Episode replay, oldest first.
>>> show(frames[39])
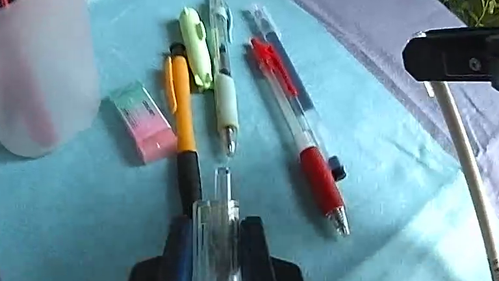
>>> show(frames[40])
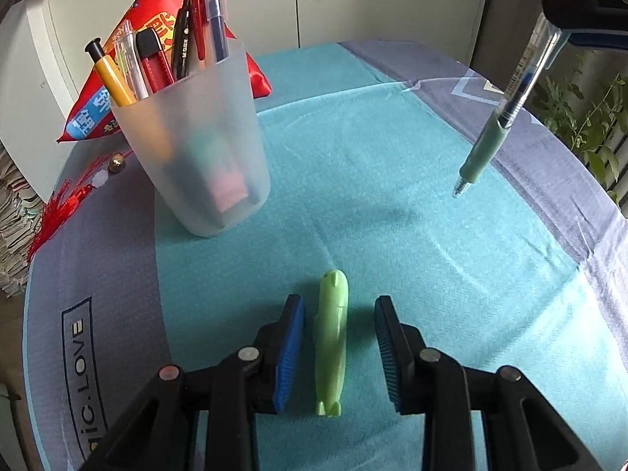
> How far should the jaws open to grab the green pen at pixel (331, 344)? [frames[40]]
1.4 cm
